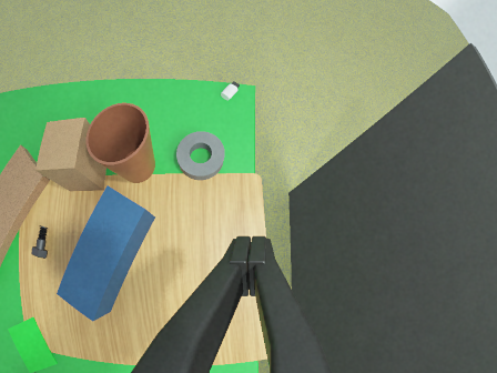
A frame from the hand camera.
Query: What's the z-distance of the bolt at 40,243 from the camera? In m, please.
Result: 0.257m
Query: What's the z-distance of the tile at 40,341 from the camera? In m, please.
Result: 0.225m
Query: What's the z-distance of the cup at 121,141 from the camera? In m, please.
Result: 0.301m
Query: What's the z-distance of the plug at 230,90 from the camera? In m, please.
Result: 0.383m
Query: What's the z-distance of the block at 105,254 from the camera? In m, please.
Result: 0.239m
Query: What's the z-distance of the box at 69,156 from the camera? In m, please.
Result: 0.227m
